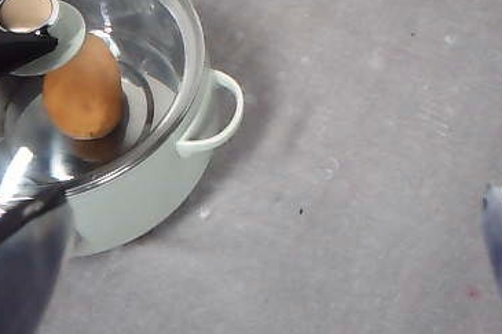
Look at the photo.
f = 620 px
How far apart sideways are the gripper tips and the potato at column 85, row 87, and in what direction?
Around 154 millimeters to the left.

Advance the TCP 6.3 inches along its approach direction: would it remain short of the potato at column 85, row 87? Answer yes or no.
yes

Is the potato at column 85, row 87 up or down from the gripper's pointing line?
It's down in the gripper's frame.

